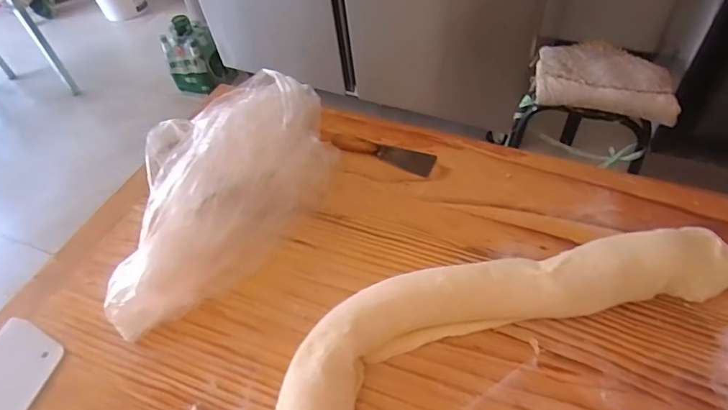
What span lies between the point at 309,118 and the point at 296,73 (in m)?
1.655

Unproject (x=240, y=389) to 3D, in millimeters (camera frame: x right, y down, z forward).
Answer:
(-135, 202, 513)

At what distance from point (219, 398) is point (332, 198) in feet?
0.951

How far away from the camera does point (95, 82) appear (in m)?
2.140

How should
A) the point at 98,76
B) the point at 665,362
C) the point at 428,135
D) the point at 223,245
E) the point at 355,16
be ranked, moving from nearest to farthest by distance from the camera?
the point at 665,362, the point at 223,245, the point at 428,135, the point at 355,16, the point at 98,76

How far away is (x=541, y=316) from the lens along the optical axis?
1.729ft

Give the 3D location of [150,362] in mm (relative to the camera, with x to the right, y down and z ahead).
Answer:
(-246, 182, 544)

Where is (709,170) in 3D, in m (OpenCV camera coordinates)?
(0.903, -0.089, 1.159)

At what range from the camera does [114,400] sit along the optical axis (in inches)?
20.60

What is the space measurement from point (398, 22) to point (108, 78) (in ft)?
4.418

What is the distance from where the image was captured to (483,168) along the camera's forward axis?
0.675 meters

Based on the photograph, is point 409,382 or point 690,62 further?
point 690,62

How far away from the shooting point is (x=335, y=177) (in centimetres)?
67.6

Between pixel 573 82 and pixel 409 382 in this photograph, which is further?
pixel 573 82

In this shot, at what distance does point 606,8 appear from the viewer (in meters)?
1.430

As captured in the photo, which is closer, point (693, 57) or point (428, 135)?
point (428, 135)

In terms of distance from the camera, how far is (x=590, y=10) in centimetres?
145.9

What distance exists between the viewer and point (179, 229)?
58.7cm

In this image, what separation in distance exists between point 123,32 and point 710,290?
97.59 inches

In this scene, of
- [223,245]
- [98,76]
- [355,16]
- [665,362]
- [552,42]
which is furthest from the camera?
[98,76]

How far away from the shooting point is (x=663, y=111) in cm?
97.6

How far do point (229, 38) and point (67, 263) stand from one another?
1.867 meters

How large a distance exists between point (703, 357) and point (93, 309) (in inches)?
28.26
